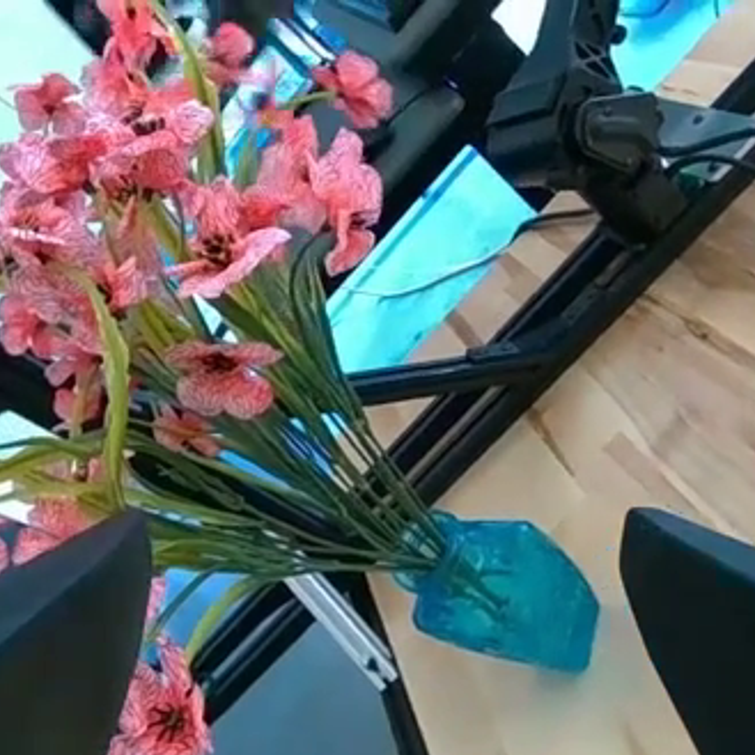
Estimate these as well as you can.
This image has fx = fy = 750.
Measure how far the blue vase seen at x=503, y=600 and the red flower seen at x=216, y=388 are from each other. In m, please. Close to 0.218 m.
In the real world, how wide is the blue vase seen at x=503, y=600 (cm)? I'd put it at 7.0 cm.
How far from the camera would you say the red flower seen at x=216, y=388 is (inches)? The depth is 9.3 in.
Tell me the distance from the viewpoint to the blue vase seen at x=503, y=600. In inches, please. Roughly 15.0 in from the viewpoint.
